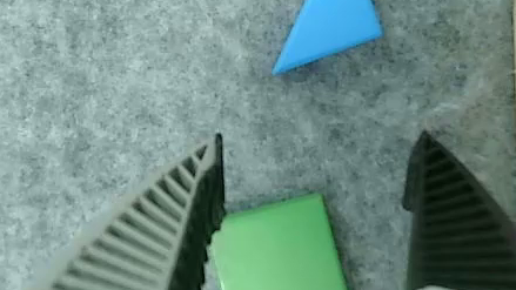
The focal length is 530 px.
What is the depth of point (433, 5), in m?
0.161
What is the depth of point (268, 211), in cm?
15.4
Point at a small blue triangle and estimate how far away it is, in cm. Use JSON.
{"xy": [332, 11], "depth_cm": 15.2}
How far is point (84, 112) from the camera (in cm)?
16.0
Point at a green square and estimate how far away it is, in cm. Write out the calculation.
Location: (277, 269)
Opposite edges: (221, 284), (336, 254)
Apparent span = √((336 - 221)² + (284 - 254)²) = 119 px
True span ≈ 3.4 cm
Distance = focal length · true span / apparent span = 530 · 3.4 / 119 = 15.1 cm
